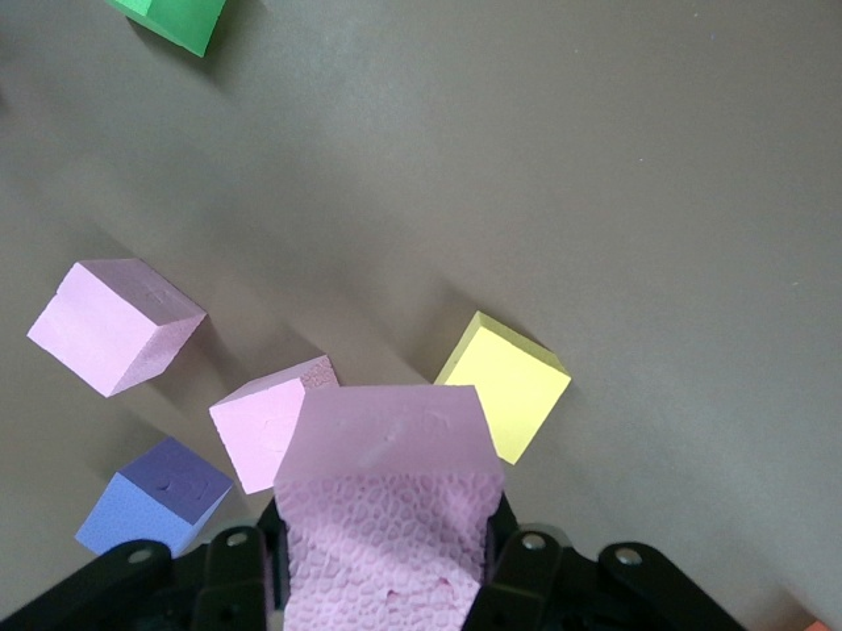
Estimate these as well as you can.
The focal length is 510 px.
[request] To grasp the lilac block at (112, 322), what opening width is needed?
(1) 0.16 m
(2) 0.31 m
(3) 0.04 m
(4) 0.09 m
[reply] 4
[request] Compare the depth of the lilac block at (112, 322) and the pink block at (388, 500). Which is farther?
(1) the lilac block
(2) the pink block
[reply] 1
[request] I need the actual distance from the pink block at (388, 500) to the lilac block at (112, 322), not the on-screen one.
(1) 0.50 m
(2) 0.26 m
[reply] 2
